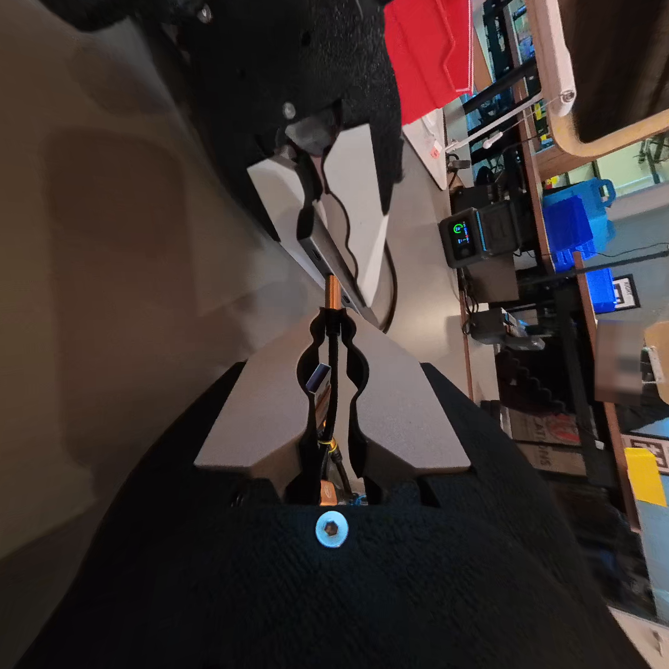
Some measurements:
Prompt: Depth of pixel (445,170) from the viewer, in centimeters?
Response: Around 49 cm.

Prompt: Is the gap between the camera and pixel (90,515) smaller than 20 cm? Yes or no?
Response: Yes

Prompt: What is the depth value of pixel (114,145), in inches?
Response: That's 5 in.

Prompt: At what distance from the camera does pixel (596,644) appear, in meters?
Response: Maybe 0.04 m.

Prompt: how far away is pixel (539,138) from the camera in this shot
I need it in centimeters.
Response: That's 231 cm.

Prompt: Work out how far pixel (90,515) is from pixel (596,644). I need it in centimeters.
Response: My estimate is 14 cm.

